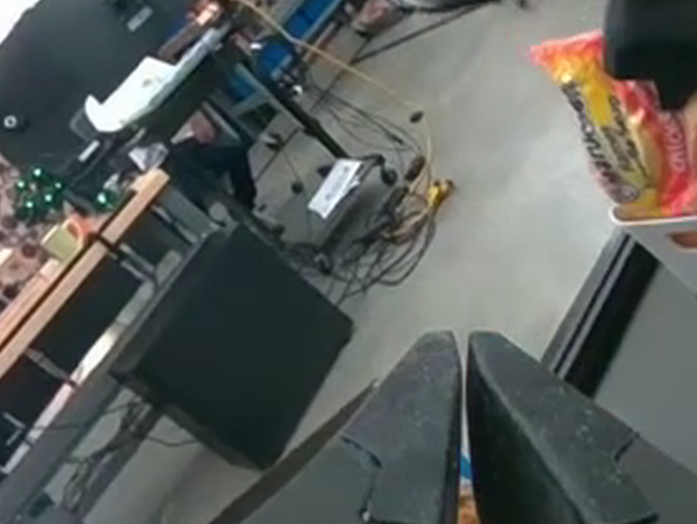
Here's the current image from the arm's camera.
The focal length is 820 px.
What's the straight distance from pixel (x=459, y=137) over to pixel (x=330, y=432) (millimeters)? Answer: about 1443 mm
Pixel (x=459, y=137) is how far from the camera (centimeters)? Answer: about 337.7 cm
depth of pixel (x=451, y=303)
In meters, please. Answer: about 2.542 m
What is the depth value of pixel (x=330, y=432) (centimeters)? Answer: about 251.7 cm
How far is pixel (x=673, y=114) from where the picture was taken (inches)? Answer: about 16.6 in
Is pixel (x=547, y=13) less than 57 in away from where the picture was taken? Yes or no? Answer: no
